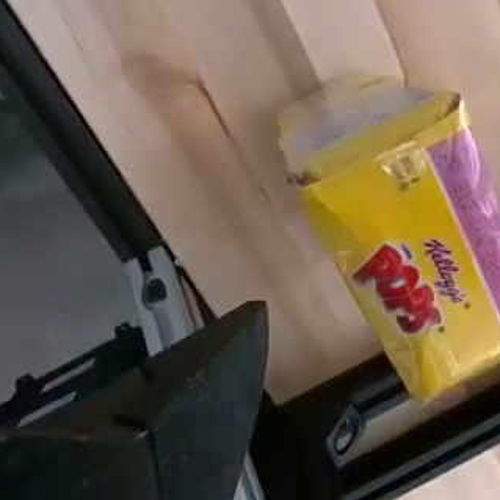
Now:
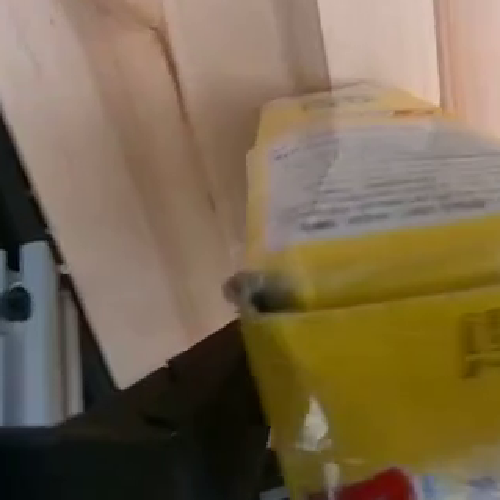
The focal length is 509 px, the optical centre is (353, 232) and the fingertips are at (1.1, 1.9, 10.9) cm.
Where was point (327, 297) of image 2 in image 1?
[328, 172]
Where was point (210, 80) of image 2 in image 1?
[240, 107]
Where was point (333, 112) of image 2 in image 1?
[324, 99]
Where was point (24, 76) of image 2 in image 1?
[126, 143]
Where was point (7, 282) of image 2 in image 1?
[144, 279]
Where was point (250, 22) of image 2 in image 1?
[255, 61]
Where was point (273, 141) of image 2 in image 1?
[290, 127]
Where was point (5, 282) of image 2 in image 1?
[143, 279]
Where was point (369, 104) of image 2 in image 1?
[343, 88]
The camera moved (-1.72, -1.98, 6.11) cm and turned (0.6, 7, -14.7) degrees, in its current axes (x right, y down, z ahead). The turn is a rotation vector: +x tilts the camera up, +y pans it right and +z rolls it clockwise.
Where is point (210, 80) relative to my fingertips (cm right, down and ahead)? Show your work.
In image 1: (240, 107)
Lens distortion: small
With the camera's turn undone = (240, 107) rotated by (-0.6, -7, 14.7) degrees = (210, 75)
Parallax in y = 75 - 80 = -5 px, too small to triangulate
Depth ≈ 15.1 cm
Right of the camera = (x - centre x) * depth / focal length = (210 - 353) * 15.1 / 509 = -4.2 cm
Down from the camera = (y - centre y) * depth / focal length = (80 - 232) * 15.1 / 509 = -4.5 cm
Offset = (right, down, depth) - fingertips = (-4.2, -4.5, 15.1) - (1.1, 1.9, 10.9) = (-5.3, -6.4, 4.2) cm
Between the fingers? no
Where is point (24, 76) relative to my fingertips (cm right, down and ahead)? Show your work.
In image 1: (126, 143)
Lens distortion: small
With the camera's turn undone = (126, 143) rotated by (-0.6, -7, 14.7) degrees = (80, 77)
Parallax in x = 80 - 24 = 56 px
Pixels from centre = 80 - 353 = -273 px
Depth = (focal length * move right - pixels from centre * move ahead) / parallax = (509 * (-1.72) - (-273) * 6.11) / 56 = (-875.48 - (-1668.03)) / 56 = 792.55 / 56 = 14.2 cm
Right of the camera = (x - centre x) * depth / focal length = (24 - 353) * 14.2 / 509 = -9.2 cm
Down from the camera = (y - centre y) * depth / focal length = (76 - 232) * 14.2 / 509 = -4.4 cm
Offset = (right, down, depth) - fingertips = (-9.2, -4.4, 14.2) - (1.1, 1.9, 10.9) = (-10.3, -6.3, 3.3) cm
Between the fingers? no
